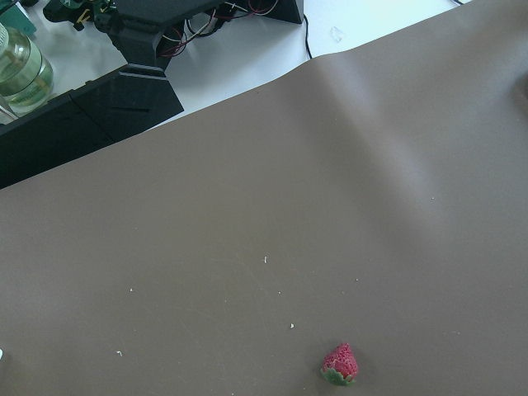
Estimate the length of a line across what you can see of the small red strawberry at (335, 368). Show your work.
True span ~ 3.4 cm
Endpoints: (322, 375), (355, 359)
Span in pixels = sqrt((355 - 322)**2 + (375 - 359)**2) = 37 px
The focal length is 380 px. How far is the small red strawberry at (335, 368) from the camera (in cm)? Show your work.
Depth = focal length * true span / span in pixels = 380 * 3.4 / 37 = 34.9 cm
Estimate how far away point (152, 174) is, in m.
0.446
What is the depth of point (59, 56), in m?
0.640
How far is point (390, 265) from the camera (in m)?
0.392
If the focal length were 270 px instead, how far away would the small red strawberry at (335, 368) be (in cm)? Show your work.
Depth = focal length * true span / span in pixels = 270 * 3.4 / 37 = 24.8 cm
